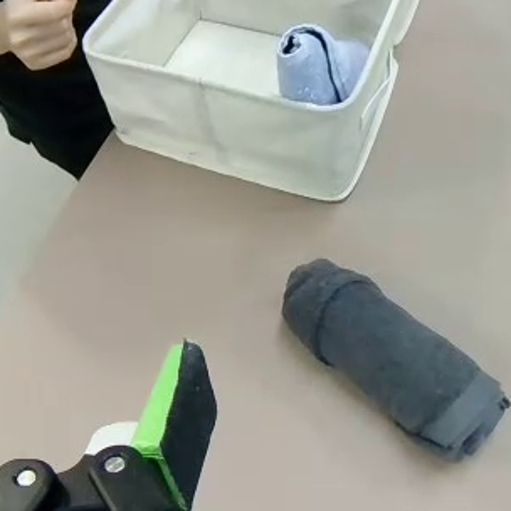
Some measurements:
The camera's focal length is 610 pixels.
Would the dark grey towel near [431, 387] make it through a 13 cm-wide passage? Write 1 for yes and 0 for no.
1

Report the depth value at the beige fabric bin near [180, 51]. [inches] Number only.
29.0

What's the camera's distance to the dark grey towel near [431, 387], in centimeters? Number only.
43.9

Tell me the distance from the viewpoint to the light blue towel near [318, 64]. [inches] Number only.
21.5

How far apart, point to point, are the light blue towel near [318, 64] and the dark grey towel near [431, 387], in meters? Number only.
0.294

